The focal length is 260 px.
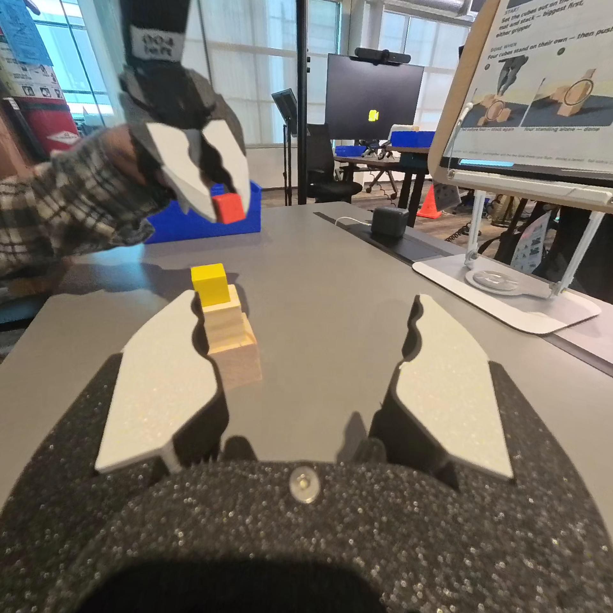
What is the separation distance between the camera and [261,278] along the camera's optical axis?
44.1 centimetres

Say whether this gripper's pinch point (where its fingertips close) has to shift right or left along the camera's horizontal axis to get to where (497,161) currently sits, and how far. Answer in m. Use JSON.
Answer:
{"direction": "right", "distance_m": 0.255}

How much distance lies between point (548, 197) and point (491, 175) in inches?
2.98

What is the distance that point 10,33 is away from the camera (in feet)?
1.703

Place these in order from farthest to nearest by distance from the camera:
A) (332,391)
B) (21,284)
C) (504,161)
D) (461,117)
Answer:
(21,284) > (461,117) > (504,161) > (332,391)

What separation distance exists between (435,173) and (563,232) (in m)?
0.783

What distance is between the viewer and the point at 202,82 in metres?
0.240

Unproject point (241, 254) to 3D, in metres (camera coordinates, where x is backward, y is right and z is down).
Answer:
(-0.528, -0.133, -0.107)

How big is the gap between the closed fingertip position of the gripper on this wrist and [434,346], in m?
0.074

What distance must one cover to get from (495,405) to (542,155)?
1.259 feet

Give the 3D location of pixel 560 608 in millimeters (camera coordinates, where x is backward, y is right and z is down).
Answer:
(-39, 38, 46)

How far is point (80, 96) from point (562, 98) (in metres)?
5.317

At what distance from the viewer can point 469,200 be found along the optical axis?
395.6 cm

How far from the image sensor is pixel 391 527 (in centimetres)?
4.4

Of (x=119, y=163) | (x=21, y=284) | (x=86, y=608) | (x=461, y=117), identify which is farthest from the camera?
(x=21, y=284)

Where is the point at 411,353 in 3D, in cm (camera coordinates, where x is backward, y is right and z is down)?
(-9.7, 3.9, 1.8)

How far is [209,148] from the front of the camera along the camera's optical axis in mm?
234

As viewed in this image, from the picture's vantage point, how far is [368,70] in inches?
144.30

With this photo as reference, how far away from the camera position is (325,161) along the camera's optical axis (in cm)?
272.8

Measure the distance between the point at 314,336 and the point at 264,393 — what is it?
9.7 centimetres

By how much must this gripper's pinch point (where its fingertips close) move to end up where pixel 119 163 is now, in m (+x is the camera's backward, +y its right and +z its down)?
(-0.130, -0.199, -0.143)

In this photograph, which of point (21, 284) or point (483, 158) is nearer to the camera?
point (483, 158)

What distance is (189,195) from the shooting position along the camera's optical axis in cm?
21.3

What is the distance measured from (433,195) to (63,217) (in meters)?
4.079

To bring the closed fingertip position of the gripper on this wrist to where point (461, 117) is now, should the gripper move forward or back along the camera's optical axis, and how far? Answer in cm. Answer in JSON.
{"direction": "forward", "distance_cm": 22.9}

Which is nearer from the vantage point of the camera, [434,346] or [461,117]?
[434,346]

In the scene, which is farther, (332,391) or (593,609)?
(332,391)
